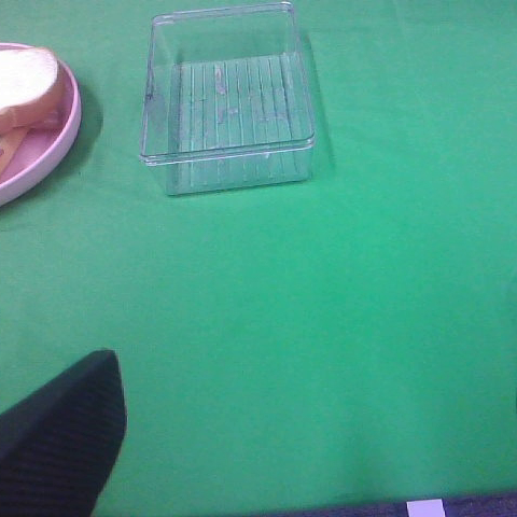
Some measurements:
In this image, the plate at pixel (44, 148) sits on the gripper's left.
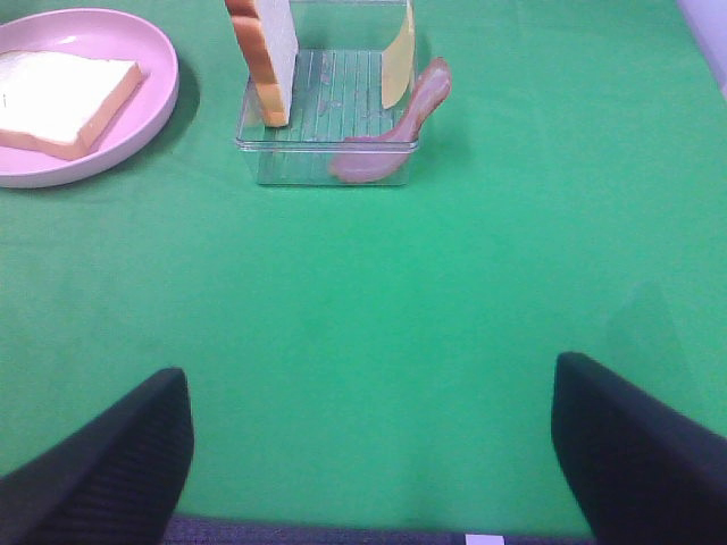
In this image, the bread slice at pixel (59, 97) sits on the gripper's left.
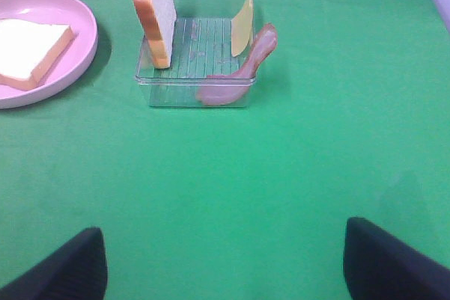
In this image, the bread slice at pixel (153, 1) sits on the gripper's left.
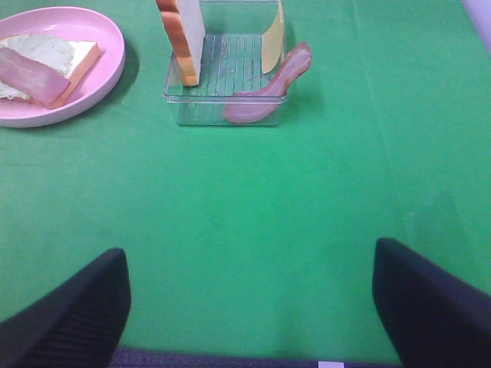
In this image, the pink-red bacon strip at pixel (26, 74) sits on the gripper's left.
